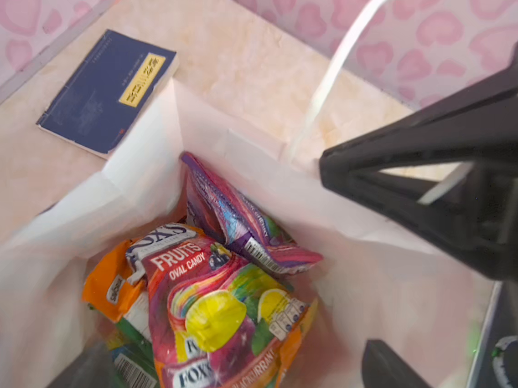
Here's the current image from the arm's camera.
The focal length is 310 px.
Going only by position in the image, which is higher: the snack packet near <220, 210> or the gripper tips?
the snack packet near <220, 210>
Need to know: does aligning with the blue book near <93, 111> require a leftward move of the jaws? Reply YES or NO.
YES
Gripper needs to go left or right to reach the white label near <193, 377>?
left
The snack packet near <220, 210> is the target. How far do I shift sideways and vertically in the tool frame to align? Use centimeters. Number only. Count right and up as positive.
(-0.9, -3.3)
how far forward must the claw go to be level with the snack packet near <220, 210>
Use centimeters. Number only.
13.5
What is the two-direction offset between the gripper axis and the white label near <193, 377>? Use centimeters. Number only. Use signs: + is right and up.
(-2.2, -7.9)
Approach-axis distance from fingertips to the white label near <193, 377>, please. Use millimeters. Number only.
45
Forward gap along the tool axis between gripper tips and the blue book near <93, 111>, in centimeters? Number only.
37.4
